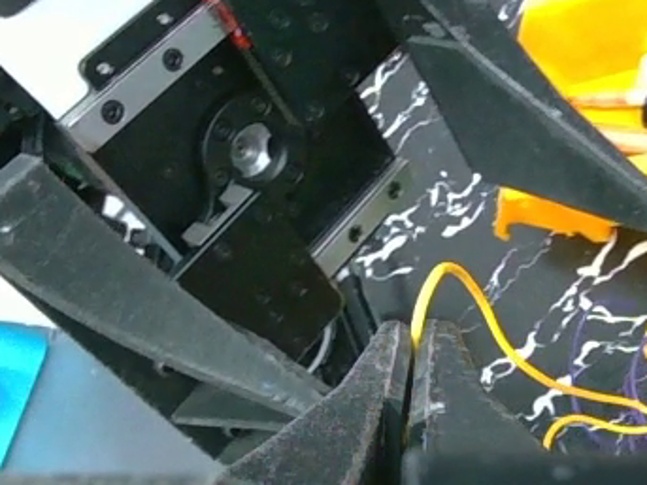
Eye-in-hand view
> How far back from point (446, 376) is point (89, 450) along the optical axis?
655 millimetres
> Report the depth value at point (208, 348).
187 millimetres
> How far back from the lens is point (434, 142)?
570 millimetres
